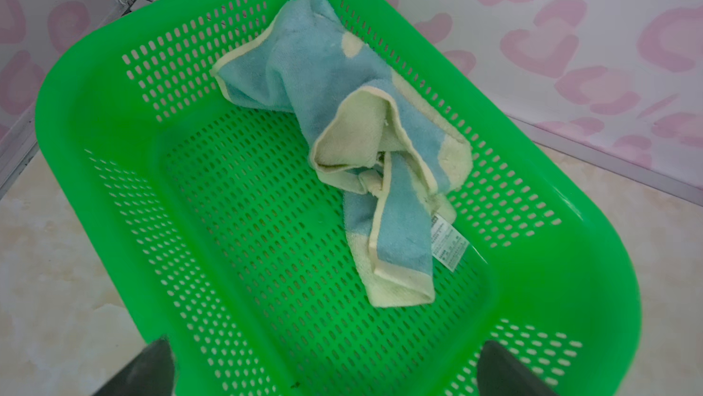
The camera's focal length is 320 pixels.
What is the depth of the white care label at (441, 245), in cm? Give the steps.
True span ≈ 2.9 cm
Edge pixels: (433, 256), (455, 229)
Span in pixels = √((455 - 433)² + (256 - 229)²) = 35 px
Depth = focal length × true span / span in pixels = 320 × 2.9 / 35 = 26.5 cm
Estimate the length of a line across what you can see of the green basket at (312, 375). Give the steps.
True span ≈ 26.8 cm
Edge pixels: (143, 336), (520, 131)
Span in pixels = √((520 - 143)² + (336 - 131)²) = 429 px
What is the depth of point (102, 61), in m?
0.231
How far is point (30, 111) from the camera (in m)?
0.356
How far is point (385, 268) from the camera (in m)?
0.248
